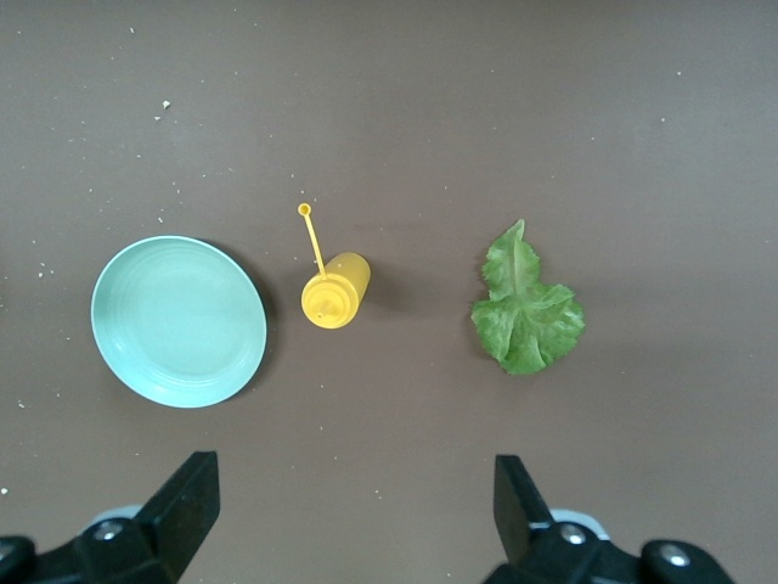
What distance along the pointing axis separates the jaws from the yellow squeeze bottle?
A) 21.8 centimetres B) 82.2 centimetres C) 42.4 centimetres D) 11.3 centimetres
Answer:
A)
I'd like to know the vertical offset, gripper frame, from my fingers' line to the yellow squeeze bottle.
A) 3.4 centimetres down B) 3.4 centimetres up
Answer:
B)
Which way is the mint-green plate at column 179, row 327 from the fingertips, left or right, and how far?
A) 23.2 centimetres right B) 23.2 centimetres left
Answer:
B)
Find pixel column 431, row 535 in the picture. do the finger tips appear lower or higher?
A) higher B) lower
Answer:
A)
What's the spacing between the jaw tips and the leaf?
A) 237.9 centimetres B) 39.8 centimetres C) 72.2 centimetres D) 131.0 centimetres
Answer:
B)
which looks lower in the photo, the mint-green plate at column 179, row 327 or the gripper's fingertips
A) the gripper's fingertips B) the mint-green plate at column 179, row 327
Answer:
A)
